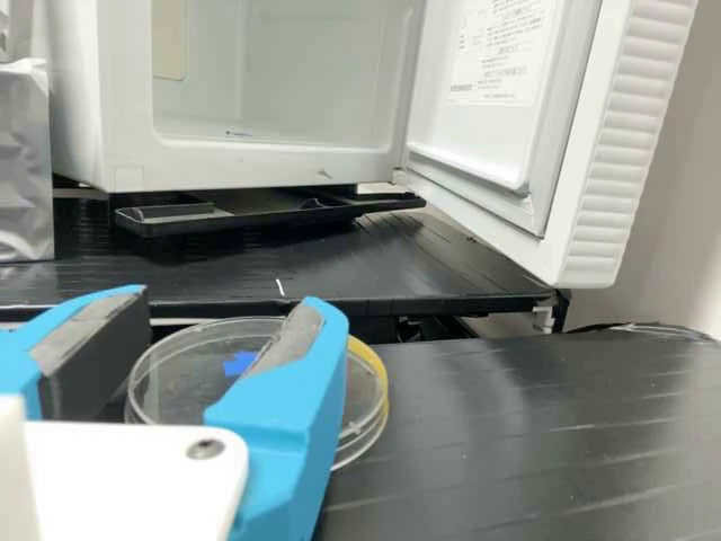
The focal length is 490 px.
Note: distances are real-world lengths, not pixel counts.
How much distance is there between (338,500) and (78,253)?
0.276 m

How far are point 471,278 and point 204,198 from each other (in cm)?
23.0

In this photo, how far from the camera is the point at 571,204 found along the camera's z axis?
0.239 m

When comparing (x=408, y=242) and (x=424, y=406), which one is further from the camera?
(x=408, y=242)

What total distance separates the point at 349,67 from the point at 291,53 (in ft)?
0.322

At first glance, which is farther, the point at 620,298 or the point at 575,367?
the point at 620,298

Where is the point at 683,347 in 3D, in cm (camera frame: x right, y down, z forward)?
(17.4, 4.3, 27.2)

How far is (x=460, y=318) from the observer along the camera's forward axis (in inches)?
13.47

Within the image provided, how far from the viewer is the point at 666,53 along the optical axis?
0.220 meters

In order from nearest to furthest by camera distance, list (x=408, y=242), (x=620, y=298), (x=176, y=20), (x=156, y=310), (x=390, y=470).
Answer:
1. (x=390, y=470)
2. (x=156, y=310)
3. (x=620, y=298)
4. (x=408, y=242)
5. (x=176, y=20)

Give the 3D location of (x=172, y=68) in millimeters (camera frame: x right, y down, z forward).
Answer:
(-235, -248, 611)

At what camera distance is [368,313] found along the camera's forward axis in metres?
0.308

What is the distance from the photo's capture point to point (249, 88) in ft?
2.158

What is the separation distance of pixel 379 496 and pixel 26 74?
0.294 metres

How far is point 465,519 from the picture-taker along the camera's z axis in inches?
5.70

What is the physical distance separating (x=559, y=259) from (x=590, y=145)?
5.5cm

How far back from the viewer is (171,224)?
32.0 cm

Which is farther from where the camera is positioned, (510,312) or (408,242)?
(408,242)

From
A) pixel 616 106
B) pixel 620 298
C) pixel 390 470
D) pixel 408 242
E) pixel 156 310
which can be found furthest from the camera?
pixel 408 242

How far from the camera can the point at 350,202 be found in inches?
20.08

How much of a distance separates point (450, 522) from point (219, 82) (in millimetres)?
635

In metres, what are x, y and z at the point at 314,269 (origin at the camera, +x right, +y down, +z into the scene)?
(-0.035, 0.000, 0.347)

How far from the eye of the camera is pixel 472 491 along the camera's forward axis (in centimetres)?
15.5
